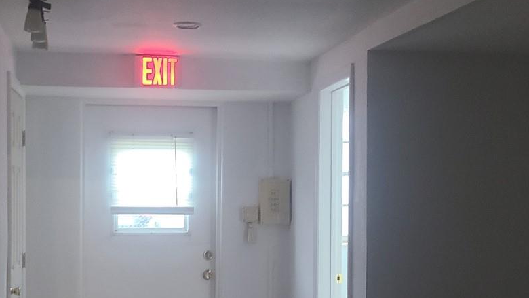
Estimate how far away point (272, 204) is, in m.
5.611
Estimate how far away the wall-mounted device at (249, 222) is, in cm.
563.3
